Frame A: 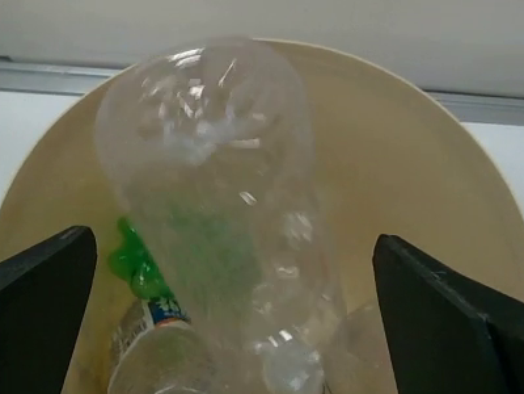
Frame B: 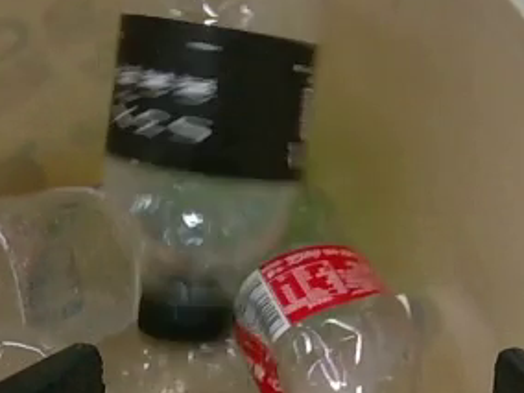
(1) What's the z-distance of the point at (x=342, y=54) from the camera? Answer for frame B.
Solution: around 28.0 cm
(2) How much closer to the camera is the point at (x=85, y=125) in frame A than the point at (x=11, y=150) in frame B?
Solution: 5.7 cm
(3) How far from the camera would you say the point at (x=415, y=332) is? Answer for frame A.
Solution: around 11.2 cm
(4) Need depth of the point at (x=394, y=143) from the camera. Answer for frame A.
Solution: around 29.3 cm
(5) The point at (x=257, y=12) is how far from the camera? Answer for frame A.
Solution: around 51.7 cm
